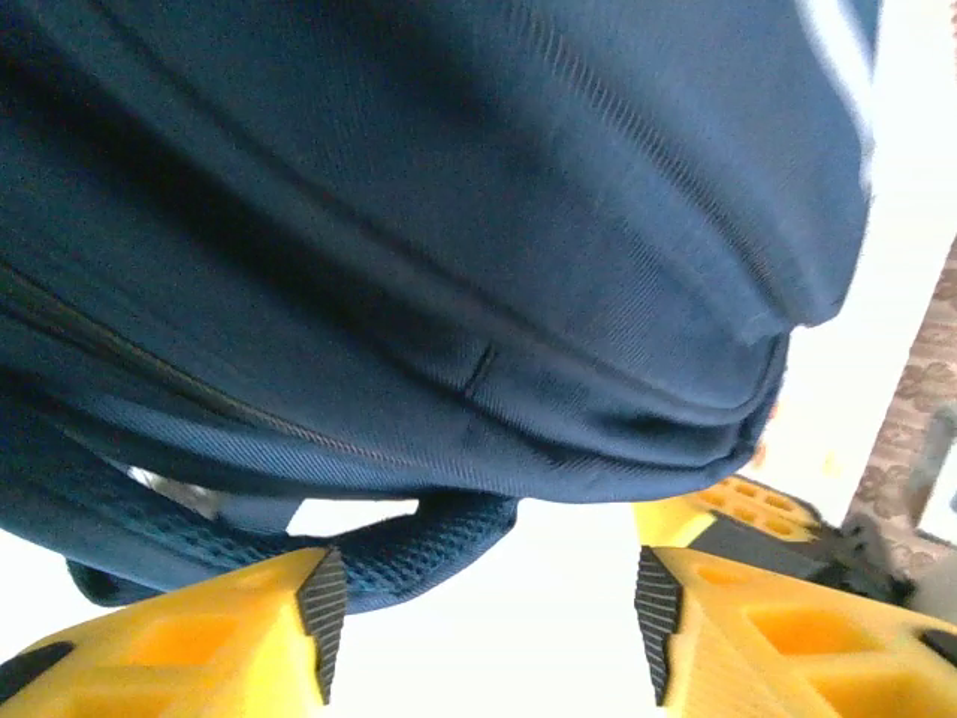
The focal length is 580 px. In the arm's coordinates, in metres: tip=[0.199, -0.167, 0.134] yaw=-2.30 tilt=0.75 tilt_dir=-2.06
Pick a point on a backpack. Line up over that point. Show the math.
Backpack: pixel (464, 258)
Where the gripper would land: (229, 393)
Offset right in the picture ≈ 0.006 m
Offset up in the picture ≈ 0.049 m
Picture right, in the arm's axes = (cos(yaw), sin(yaw)) = (cos(-2.30), sin(-2.30)) = (-0.666, -0.746)
Picture up, in the arm's axes = (-sin(yaw), cos(yaw)) = (0.746, -0.666)
Move = offset right * picture right + offset up * picture up = 0.006 * (-0.666, -0.746) + 0.049 * (0.746, -0.666) = (0.033, -0.037) m
Goal = tip + move = (0.199, -0.167) + (0.033, -0.037) = (0.232, -0.204) m
Distance to move = sqrt(0.033^2 + (-0.037)^2) = 0.050 m
Lined up already (within 0.02 m)? 0.050 >= 0.02, so no
